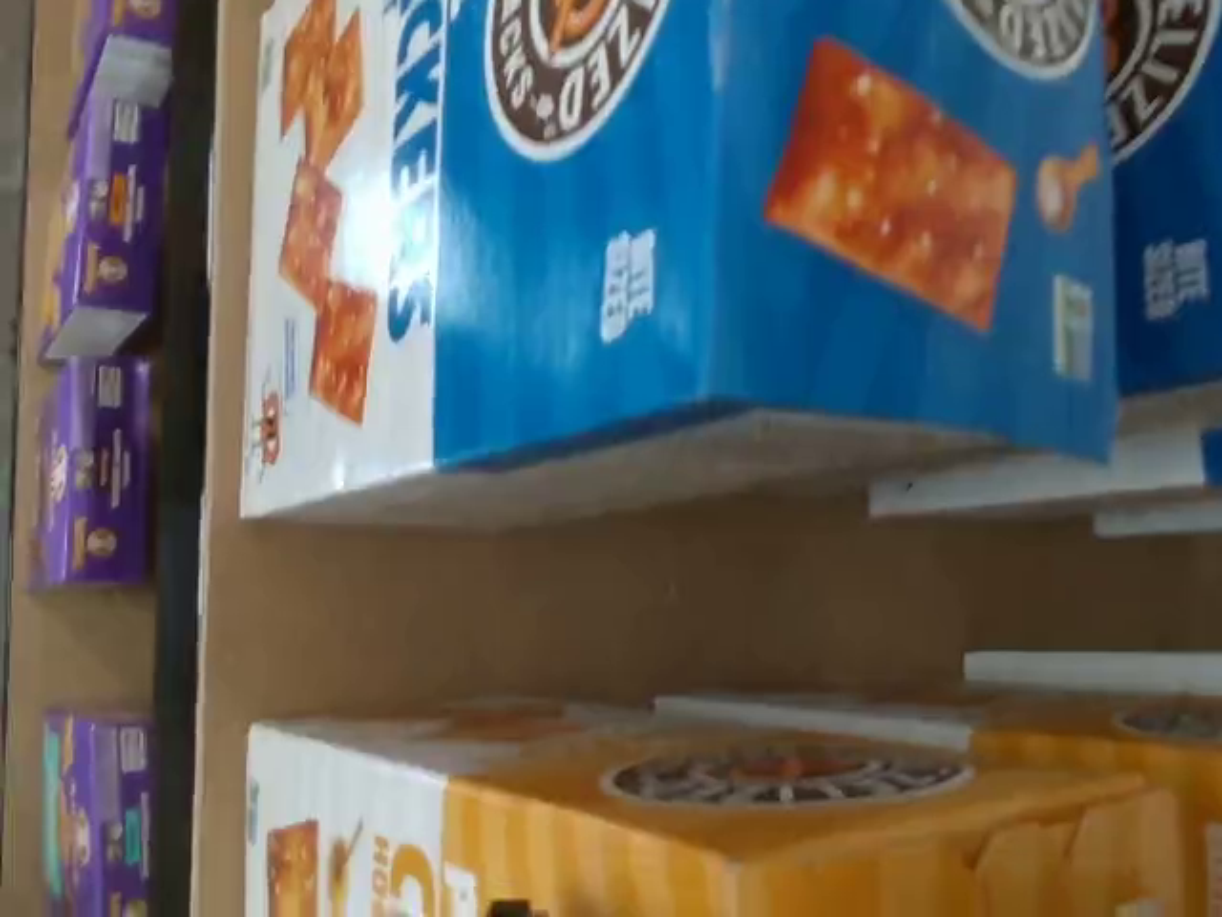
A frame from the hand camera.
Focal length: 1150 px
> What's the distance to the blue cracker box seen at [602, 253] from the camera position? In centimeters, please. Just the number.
15.1
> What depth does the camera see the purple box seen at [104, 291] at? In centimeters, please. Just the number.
71.7
